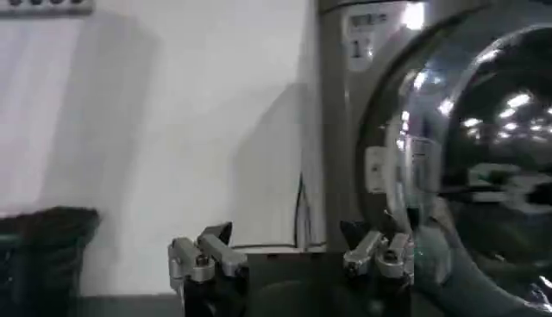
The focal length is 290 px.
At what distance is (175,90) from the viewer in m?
1.50

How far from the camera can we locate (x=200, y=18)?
5.022 ft

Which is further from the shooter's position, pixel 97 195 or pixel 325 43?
pixel 97 195

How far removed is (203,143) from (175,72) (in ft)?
1.35

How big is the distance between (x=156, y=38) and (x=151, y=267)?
1.20m

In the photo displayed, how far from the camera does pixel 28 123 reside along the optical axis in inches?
59.38

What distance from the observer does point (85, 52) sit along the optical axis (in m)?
1.53

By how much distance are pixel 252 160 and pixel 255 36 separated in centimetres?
66.4

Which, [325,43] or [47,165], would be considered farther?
[47,165]

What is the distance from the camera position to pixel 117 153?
1481 mm

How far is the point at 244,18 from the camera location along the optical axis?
1.52m

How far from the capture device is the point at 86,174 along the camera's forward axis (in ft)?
4.84

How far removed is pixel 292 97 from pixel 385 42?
97.0cm

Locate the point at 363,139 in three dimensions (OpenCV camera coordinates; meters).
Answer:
(0.163, -0.043, 0.534)

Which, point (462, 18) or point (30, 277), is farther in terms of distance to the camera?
point (30, 277)

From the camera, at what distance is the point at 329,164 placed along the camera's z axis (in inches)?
21.98

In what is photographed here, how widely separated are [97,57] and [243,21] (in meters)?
0.82

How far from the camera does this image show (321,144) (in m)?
0.58

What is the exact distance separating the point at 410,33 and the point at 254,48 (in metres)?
1.11

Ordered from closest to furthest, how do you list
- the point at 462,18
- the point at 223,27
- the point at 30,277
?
the point at 462,18 → the point at 30,277 → the point at 223,27

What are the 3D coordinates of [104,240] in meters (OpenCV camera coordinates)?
(-0.879, 0.402, 1.444)

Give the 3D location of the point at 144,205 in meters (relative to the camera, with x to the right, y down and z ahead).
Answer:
(-0.678, 0.222, 1.454)

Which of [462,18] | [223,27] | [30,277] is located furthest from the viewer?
[223,27]
